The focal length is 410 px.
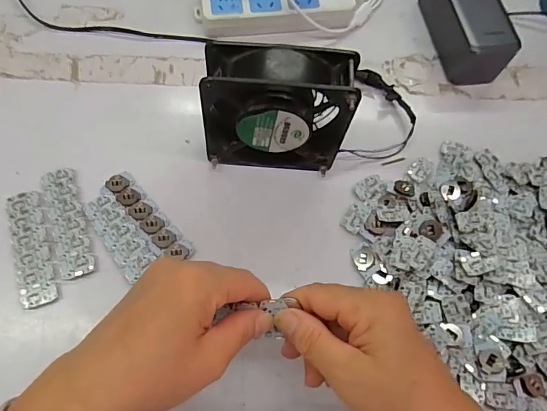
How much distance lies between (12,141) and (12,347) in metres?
0.205

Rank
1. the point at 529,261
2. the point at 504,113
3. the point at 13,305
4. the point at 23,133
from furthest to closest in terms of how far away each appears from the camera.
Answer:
1. the point at 504,113
2. the point at 23,133
3. the point at 529,261
4. the point at 13,305

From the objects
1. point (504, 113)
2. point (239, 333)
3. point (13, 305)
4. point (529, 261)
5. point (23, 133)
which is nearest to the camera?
point (239, 333)

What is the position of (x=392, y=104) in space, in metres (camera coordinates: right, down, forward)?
(0.125, -0.106, 0.452)

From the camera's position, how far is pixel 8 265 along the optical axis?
1.130 ft

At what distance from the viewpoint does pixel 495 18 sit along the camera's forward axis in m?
0.439

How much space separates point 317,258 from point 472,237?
13.2 cm

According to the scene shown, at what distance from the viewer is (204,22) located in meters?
0.462

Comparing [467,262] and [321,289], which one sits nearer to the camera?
[321,289]

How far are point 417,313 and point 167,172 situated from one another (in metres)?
0.258

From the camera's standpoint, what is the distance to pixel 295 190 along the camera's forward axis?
0.402 meters

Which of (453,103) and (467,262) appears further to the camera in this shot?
(453,103)

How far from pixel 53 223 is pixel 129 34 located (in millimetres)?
239

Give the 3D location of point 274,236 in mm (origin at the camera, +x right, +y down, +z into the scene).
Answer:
(0, 29, 382)

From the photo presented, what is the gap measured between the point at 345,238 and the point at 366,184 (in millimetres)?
59

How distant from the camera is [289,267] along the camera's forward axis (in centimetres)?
37.1

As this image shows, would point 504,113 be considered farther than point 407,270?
Yes

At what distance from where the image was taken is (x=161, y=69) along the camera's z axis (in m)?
0.451

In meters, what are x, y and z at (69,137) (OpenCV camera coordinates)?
(-0.205, -0.068, 0.402)

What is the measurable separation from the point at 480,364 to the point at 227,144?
0.911 feet

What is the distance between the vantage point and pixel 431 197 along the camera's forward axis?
1.287 feet

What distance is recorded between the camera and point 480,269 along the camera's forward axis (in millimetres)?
347

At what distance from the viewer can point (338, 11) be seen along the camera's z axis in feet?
1.527
